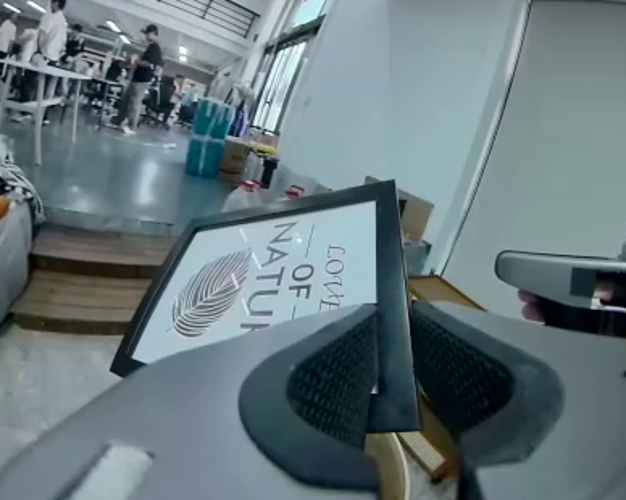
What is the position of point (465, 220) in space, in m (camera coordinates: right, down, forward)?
(0.880, -0.142, 1.233)

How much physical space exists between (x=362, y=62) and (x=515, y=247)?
6.129 ft

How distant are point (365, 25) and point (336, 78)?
1.932 ft

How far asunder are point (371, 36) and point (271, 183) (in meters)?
1.563

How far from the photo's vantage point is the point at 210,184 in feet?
8.679

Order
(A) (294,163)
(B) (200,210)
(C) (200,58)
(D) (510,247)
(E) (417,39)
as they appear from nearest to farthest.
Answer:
(D) (510,247) < (E) (417,39) < (B) (200,210) < (A) (294,163) < (C) (200,58)

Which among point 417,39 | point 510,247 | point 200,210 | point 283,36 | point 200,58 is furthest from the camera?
point 200,58

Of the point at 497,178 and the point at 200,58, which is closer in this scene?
the point at 497,178

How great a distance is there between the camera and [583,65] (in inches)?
19.45

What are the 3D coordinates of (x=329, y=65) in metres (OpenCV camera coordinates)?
(0.069, -1.832, 2.017)

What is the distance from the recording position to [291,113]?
2613mm

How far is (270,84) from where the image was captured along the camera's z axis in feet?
13.287

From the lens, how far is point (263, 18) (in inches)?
171.23

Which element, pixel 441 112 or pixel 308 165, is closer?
pixel 441 112

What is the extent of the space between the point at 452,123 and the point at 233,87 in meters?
4.927

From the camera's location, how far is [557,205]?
79.5 centimetres

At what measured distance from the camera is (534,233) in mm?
912

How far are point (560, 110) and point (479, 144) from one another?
0.501 metres

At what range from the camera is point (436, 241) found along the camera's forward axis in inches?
47.52

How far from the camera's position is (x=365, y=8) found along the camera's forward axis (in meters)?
1.576

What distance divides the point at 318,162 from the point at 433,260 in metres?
1.373

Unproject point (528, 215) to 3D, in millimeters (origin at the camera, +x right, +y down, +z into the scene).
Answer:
(1087, -121, 928)

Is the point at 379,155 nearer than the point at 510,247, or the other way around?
the point at 510,247
